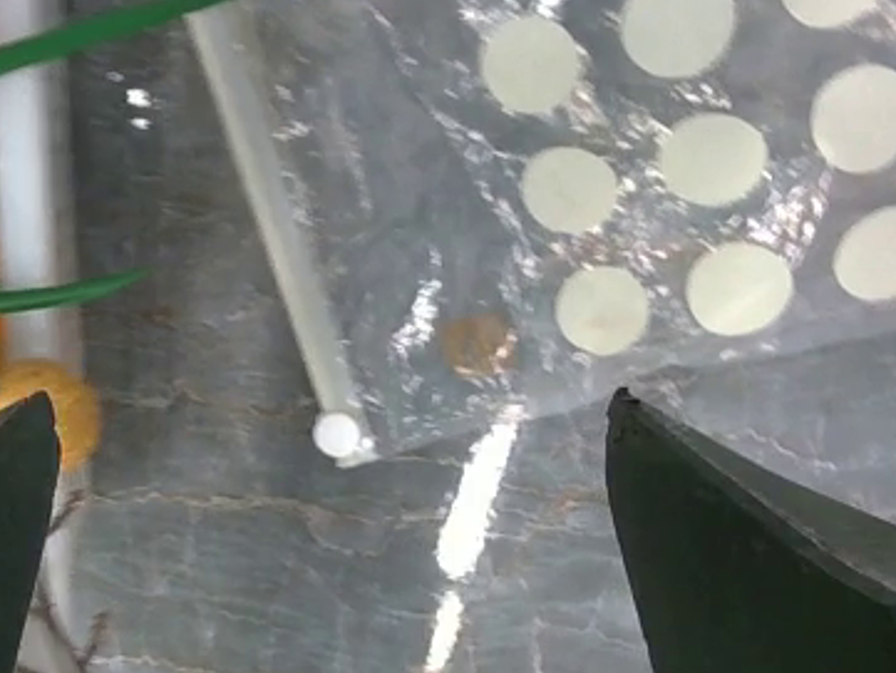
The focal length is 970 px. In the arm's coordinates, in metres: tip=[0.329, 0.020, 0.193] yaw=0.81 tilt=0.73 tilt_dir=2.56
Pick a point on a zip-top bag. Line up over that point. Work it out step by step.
Zip-top bag: pixel (718, 63)
Spot straight below the gripper: (421, 273)
Error right in the image: about 0.093 m
Error up in the image: about 0.068 m
Image right, in the arm's axes = (cos(yaw), sin(yaw)) = (cos(0.81), sin(0.81)) = (0.689, 0.724)
Image up, in the arm's axes = (-sin(yaw), cos(yaw)) = (-0.724, 0.689)
Move = error right * image right + error up * image up = 0.093 * (0.689, 0.724) + 0.068 * (-0.724, 0.689) = (0.015, 0.114) m
New position = tip + move = (0.329, 0.020) + (0.015, 0.114) = (0.344, 0.134) m
Length of the move = sqrt(0.015^2 + 0.114^2) = 0.115 m
Already lined up (within 0.02 m)? 0.115 >= 0.02, so no
